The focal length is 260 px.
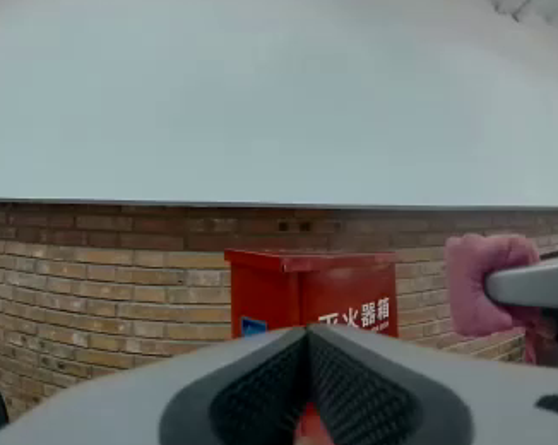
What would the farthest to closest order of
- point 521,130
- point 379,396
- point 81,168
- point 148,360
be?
point 521,130, point 148,360, point 81,168, point 379,396

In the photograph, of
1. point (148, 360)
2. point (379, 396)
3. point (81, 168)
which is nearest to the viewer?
point (379, 396)

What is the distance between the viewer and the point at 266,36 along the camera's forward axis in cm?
81.1

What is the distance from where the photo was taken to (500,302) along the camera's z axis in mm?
149

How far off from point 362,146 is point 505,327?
0.735 metres

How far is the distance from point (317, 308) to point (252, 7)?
1081 mm

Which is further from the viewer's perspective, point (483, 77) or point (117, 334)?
point (483, 77)

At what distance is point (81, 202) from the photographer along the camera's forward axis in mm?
723

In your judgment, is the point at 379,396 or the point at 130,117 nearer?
the point at 379,396

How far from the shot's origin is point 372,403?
0.070 metres

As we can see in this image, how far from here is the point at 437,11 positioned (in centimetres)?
93.7

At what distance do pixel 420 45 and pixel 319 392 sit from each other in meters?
1.303

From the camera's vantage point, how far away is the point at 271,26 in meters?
0.819

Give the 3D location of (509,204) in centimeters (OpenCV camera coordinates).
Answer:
(93.7, -5.4, 82.3)

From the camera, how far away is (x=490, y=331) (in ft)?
0.497

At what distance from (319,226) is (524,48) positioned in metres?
1.784

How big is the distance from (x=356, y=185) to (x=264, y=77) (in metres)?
0.476

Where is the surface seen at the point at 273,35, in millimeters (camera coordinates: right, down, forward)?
(-35, -689, 814)

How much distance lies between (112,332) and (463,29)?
6.761 feet

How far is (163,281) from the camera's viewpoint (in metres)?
0.822

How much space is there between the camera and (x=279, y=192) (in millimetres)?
749

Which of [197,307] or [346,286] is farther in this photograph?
[197,307]

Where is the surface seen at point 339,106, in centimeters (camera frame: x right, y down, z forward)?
(20.2, -39.0, 80.1)
